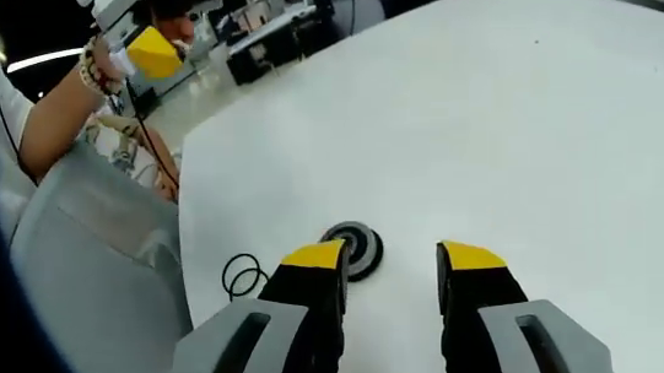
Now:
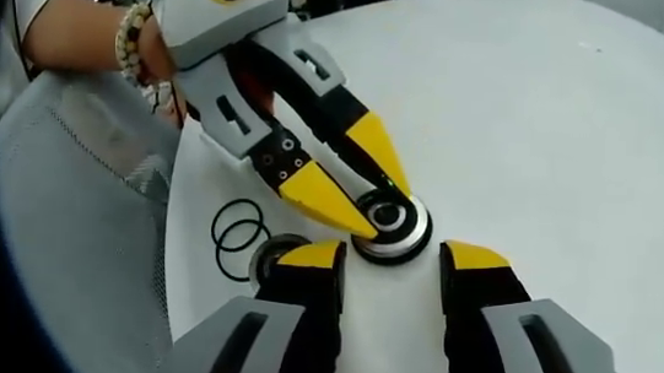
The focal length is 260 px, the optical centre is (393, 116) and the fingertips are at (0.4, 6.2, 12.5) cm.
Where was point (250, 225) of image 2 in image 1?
[251, 272]
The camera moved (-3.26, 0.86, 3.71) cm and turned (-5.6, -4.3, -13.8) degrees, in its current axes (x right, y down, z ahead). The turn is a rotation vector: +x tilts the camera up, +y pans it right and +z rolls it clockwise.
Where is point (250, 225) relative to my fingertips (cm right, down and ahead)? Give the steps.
Match in image 1: (251, 272)
Lens distortion: too large to triangulate
Depth by eye ≈ 14.2 cm
Right of the camera ≈ -9.4 cm
Down from the camera ≈ 7.2 cm
From the fingertips = (right, down, depth) - fingertips = (-9.4, 7.2, 14.2) - (0.4, 6.2, 12.5) = (-9.8, 1.0, 1.7) cm
Would the fingertips close on that exact spot? no
